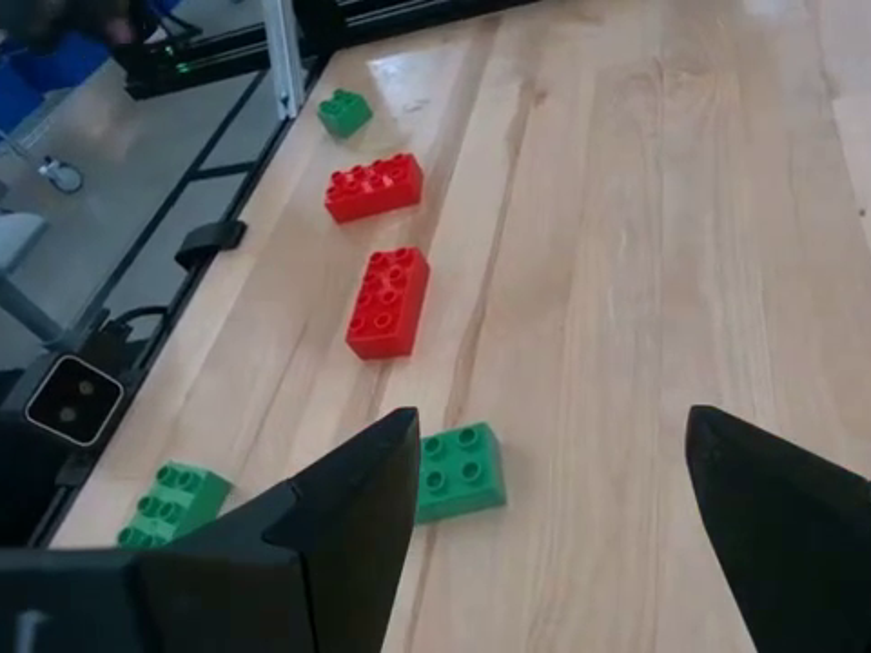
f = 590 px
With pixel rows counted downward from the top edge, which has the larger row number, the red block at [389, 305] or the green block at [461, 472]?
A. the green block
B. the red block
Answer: A
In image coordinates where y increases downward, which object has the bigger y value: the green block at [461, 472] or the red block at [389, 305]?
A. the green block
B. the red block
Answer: A
